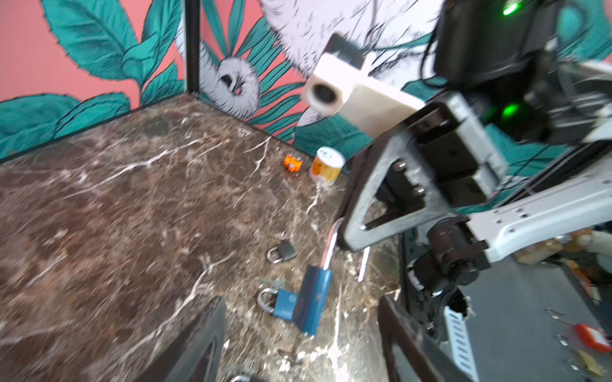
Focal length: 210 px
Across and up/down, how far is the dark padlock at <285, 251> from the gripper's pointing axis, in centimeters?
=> Left by 2.1 centimeters, then down by 18.5 centimeters
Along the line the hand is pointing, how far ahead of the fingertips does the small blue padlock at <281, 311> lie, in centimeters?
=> Roughly 14.3 centimeters
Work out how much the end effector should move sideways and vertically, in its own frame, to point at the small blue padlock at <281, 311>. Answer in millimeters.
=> Left by 24 millimeters, then down by 209 millimeters
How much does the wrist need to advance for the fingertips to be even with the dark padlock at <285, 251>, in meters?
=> Roughly 0.233 meters
